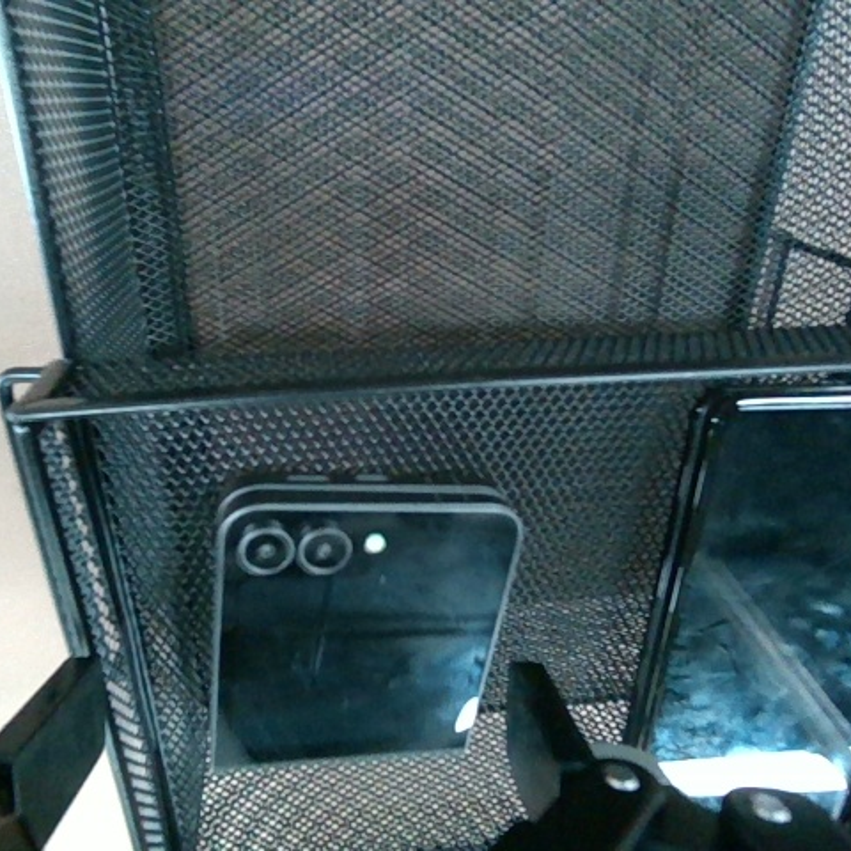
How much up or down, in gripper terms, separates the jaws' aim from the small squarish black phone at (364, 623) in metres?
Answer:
It's 0.010 m up.
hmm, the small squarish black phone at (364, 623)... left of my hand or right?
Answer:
Right, I think.
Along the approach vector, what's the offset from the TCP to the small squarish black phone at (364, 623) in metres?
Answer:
Around 0.008 m forward.
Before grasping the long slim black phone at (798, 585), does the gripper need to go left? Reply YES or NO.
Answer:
NO
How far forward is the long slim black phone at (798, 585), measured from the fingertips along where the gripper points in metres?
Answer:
About 0.023 m along the axis.
